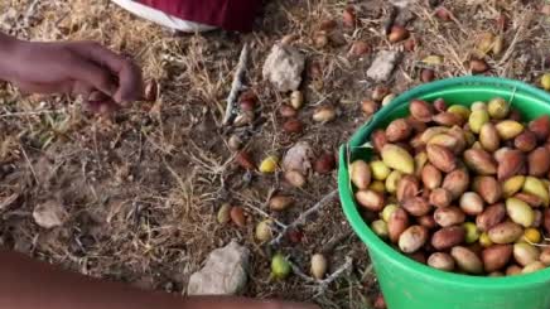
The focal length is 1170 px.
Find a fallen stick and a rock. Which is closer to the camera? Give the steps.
Fallen stick: at (236, 86), depth ≈ 143.6 cm
Rock: at (221, 273), depth ≈ 126.6 cm
Compare the depths: 126.6 < 143.6
Answer: rock
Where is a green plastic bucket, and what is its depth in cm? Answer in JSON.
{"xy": [459, 297], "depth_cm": 103.9}
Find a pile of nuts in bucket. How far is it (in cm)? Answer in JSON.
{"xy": [481, 188], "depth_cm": 107.5}
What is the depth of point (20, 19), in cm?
157.4
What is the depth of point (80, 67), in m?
1.27
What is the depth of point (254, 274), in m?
1.28
